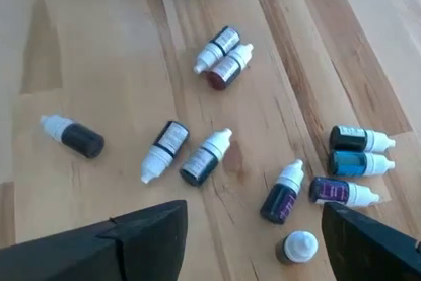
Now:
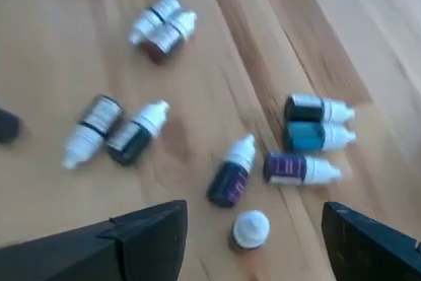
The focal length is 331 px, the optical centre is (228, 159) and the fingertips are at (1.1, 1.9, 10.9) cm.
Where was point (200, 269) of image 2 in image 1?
[253, 277]
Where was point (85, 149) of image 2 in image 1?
[159, 168]
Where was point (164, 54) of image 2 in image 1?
[225, 83]
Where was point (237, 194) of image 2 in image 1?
[287, 213]
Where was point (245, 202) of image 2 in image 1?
[293, 221]
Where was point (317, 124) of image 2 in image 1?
[359, 152]
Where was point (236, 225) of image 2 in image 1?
[287, 241]
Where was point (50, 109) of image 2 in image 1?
[127, 129]
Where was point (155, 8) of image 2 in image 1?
[218, 41]
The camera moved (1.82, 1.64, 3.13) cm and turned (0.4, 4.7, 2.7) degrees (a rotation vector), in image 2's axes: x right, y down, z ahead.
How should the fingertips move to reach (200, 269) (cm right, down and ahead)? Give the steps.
In image 1: (253, 277)
Lens distortion: small
Without the rotation = (253, 277) rotated by (-0.4, -4.7, -2.7) degrees = (231, 279)
Parallax in x = 231 − 200 = 31 px
Pixels from centre = 231 − 228 = 3 px
Depth = (focal length × move right − pixels from centre × move ahead) ÷ parallax = (331 × 1.82 − 3 × 3.13) ÷ 31 = (602.42 − 9.39) ÷ 31 = 593.03 ÷ 31 = 19.1 cm
Right of the camera = (x − centre x) × depth ÷ focal length = (200 − 228) × 19.1 ÷ 331 = -1.6 cm
Down from the camera = (y − centre y) × depth ÷ focal length = (269 − 159) × 19.1 ÷ 331 = 6.3 cm
From the fingertips = (right, down, depth) − fingertips = (-1.6, 6.3, 19.1) − (1.1, 1.9, 10.9) = (-2.7, 4.4, 8.2) cm
Between the fingers? no
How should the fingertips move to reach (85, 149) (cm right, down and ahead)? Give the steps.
In image 1: (159, 168)
Lens distortion: small
Without the rotation = (159, 168) rotated by (-0.4, -4.7, -2.7) degrees = (131, 174)
Parallax in x = 131 − 85 = 46 px
Pixels from centre = 131 − 228 = -97 px
Depth = (focal length × move right − pixels from centre × move ahead) ÷ parallax = (331 × 1.82 − (-97) × 3.13) ÷ 46 = (602.42 − (-303.61)) ÷ 46 = 906.03 ÷ 46 = 19.7 cm
Right of the camera = (x − centre x) × depth ÷ focal length = (85 − 228) × 19.7 ÷ 331 = -8.5 cm
Down from the camera = (y − centre y) × depth ÷ focal length = (149 − 159) × 19.7 ÷ 331 = -0.6 cm
From the fingertips = (right, down, depth) − fingertips = (-8.5, -0.6, 19.7) − (1.1, 1.9, 10.9) = (-9.6, -2.5, 8.8) cm
Between the fingers? no
